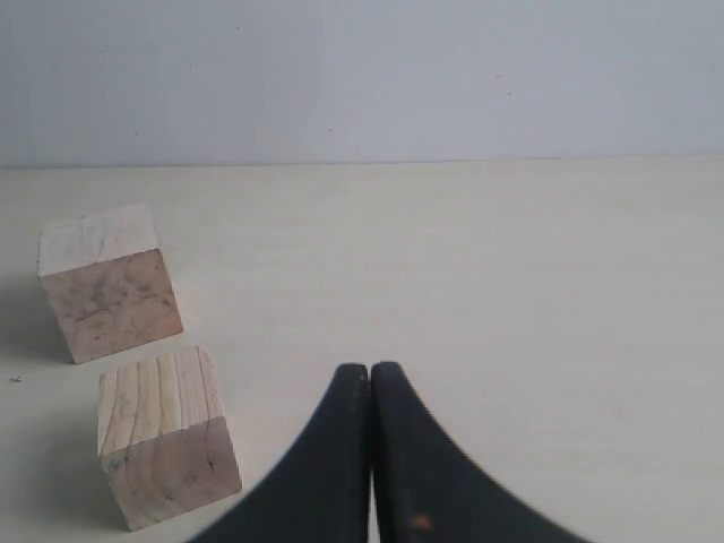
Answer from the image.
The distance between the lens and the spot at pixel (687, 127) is 644 mm.
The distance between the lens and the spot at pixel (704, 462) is 314 mm.
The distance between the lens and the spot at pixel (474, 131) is 663 mm.
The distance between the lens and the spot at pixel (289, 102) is 660 mm.
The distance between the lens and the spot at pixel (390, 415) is 93 mm.
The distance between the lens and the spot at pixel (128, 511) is 286 mm.
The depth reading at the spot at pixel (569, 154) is 670 mm.
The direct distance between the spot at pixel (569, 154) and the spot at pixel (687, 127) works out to 129 mm.
